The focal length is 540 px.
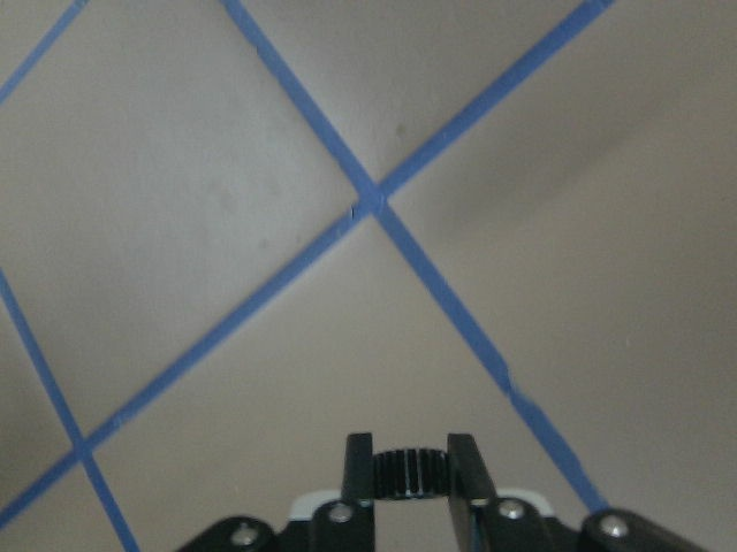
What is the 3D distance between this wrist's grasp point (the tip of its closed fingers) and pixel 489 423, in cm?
10.4

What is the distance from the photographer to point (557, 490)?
0.24 meters

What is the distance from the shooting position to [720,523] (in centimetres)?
22.0

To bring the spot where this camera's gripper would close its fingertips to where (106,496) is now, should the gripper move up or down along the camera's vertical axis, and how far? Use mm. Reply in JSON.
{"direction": "down", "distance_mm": 78}

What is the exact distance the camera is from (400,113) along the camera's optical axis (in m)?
0.28

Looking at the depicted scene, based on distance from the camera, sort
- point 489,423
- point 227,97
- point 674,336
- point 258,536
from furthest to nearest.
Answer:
point 227,97 > point 489,423 > point 674,336 > point 258,536

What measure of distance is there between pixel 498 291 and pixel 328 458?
0.404 ft

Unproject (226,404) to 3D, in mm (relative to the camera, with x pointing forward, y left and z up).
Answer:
(302, 82, -72)

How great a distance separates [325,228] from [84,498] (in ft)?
0.76

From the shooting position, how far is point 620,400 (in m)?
0.23

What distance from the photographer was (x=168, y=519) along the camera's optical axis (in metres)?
0.31

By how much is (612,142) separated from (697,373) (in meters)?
0.11

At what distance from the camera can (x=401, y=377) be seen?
26.9 cm

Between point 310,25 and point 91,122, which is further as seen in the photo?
point 91,122

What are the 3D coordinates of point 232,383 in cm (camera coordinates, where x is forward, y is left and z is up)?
(30.2, 7.8, -6.1)

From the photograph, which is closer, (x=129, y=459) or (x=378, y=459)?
(x=378, y=459)

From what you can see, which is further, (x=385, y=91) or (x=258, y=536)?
(x=385, y=91)

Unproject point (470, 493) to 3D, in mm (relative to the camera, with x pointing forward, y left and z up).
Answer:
(118, -22, -48)

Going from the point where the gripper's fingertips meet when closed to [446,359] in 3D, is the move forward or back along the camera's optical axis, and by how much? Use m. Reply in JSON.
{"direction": "forward", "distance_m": 0.101}

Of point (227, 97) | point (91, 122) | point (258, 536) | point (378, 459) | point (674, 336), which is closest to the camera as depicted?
point (258, 536)

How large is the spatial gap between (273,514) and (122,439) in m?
0.11

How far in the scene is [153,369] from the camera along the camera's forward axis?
0.32 m

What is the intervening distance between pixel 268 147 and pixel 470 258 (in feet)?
0.43

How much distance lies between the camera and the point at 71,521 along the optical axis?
0.34 metres

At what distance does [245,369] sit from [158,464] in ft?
0.27

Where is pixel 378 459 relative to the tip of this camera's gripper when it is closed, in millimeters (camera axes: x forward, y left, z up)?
(-17, 10, 8)

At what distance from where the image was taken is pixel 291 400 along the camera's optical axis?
289 millimetres
